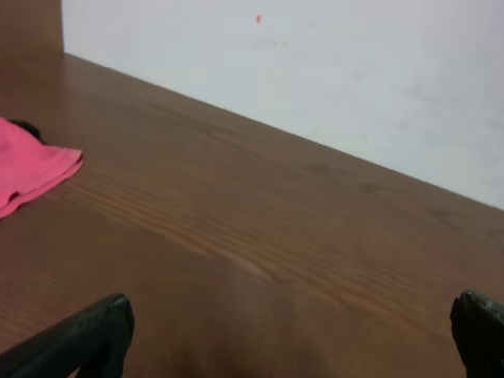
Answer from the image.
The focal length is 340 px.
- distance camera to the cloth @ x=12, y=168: 33.9 centimetres
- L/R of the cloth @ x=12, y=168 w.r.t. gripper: Left
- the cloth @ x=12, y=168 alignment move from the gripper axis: Left by 28.2 centimetres / down by 5.8 centimetres
